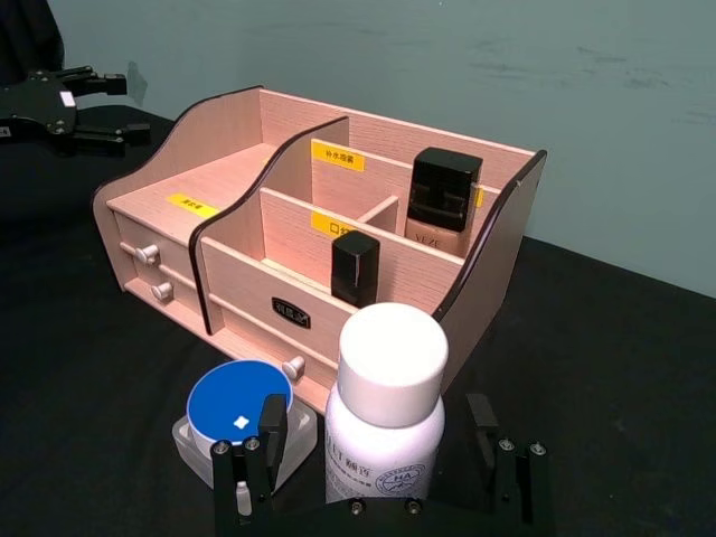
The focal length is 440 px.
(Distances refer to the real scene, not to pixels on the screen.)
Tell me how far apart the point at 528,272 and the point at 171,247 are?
317 millimetres

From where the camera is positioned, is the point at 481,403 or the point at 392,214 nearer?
the point at 481,403

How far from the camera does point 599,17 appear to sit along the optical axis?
0.367m

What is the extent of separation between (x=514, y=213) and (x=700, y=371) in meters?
0.196

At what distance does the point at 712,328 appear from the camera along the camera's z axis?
362 millimetres

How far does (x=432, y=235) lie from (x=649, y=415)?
0.620 ft

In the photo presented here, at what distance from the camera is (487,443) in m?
0.142

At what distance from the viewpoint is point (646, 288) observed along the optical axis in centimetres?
40.4

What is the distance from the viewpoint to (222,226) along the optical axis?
299mm

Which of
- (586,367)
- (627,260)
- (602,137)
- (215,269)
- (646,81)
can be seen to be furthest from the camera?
(627,260)

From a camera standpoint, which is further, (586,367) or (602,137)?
(602,137)

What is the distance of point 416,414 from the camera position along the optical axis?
139 mm

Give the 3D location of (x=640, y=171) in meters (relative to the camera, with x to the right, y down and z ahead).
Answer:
(0.263, -0.090, 0.403)

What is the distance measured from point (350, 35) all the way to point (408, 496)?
49.3 cm

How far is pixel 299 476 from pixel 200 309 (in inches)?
6.03

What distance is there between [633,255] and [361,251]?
13.78 inches

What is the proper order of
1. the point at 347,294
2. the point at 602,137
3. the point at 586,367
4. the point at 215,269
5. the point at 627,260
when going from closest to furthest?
1. the point at 347,294
2. the point at 215,269
3. the point at 586,367
4. the point at 602,137
5. the point at 627,260

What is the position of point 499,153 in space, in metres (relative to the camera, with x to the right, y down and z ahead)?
(0.104, -0.083, 0.317)

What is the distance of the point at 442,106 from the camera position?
1.578 feet

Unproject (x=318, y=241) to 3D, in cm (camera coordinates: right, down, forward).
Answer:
(-2.6, -1.9, 30.4)

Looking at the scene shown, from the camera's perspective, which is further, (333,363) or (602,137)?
(602,137)

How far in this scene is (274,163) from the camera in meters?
0.321

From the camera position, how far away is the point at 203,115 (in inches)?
15.06
